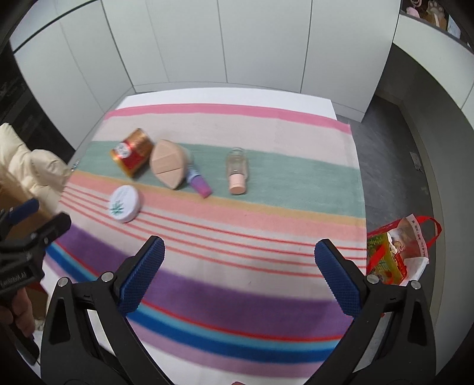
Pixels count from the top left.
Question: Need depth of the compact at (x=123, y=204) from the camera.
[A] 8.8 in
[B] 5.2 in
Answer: A

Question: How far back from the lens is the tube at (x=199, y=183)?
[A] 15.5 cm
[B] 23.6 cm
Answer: B

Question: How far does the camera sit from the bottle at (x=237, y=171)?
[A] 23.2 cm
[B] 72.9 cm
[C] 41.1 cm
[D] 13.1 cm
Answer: A

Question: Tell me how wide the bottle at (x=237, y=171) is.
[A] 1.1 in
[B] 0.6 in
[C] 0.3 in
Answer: A

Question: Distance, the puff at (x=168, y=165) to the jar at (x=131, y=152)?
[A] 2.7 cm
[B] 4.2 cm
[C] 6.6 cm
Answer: C

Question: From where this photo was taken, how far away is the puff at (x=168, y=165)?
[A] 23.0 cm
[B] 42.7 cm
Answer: A

